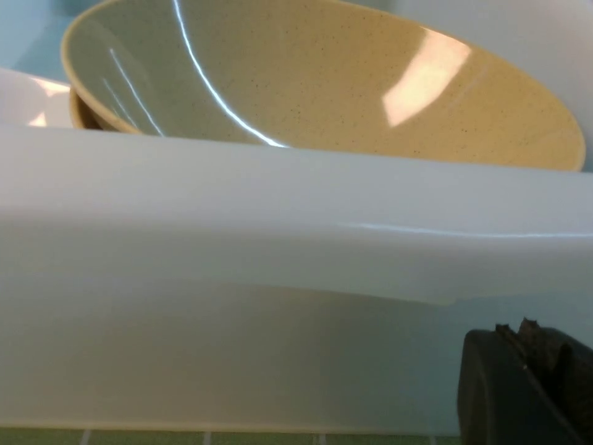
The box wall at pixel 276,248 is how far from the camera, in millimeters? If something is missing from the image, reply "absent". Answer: 117 mm.
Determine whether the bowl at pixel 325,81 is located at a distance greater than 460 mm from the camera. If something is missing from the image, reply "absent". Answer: No.
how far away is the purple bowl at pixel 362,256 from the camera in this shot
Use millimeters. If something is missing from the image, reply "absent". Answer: absent
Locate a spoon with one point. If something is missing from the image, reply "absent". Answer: absent
